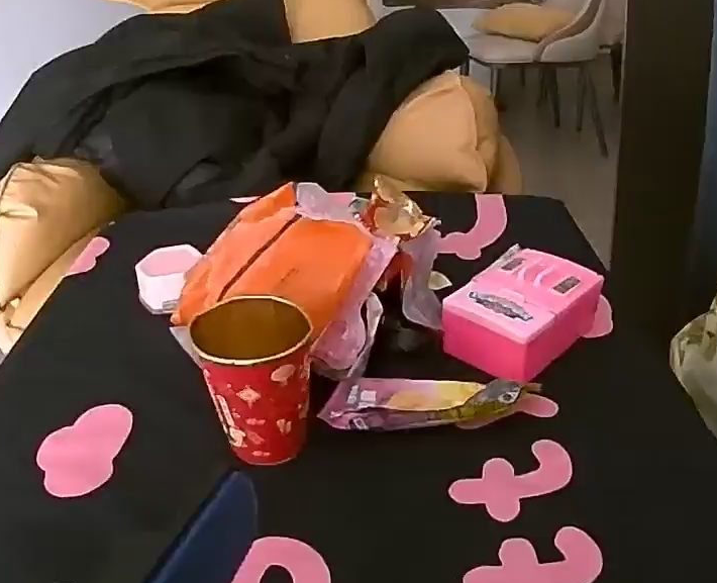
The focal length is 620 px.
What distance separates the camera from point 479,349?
421mm

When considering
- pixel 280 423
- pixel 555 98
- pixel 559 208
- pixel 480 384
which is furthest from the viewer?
pixel 555 98

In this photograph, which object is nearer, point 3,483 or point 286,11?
point 3,483

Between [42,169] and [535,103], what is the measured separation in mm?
2789

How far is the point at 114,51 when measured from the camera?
0.803 meters

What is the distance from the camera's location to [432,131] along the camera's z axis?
2.395 ft

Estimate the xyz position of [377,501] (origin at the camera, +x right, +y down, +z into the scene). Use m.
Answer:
(0.007, 0.117, 0.335)

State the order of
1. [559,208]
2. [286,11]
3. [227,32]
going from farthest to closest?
[286,11] → [227,32] → [559,208]

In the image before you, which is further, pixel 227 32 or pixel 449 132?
pixel 227 32

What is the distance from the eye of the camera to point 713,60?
507 mm

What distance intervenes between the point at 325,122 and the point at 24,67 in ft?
7.329

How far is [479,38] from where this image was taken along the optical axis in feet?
7.462

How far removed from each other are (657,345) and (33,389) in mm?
491

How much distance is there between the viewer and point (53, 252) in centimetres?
73.7

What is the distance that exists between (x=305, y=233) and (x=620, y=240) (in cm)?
80.4

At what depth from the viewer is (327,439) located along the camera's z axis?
0.383 metres

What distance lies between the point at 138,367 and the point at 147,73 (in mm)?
457

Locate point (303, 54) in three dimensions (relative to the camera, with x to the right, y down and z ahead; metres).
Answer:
(-0.098, -0.366, 0.919)

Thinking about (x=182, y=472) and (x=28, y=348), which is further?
(x=28, y=348)

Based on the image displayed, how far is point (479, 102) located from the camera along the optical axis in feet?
2.406

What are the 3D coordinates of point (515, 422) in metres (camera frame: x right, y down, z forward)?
(0.098, 0.084, 0.379)

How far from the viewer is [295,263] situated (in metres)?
0.414

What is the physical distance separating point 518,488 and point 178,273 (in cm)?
33.1
